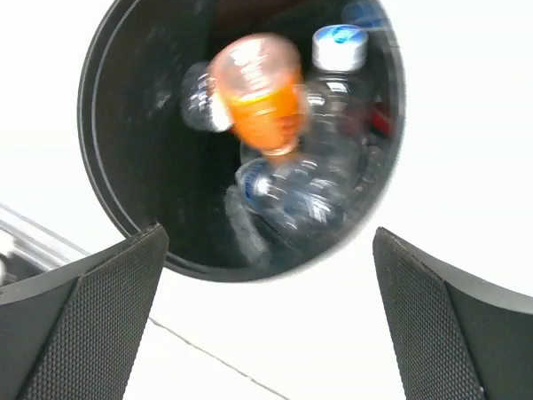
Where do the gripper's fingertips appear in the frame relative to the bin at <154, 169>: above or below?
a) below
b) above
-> a
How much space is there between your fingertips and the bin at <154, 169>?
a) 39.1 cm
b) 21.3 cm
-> b
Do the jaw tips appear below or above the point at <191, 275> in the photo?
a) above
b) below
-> a
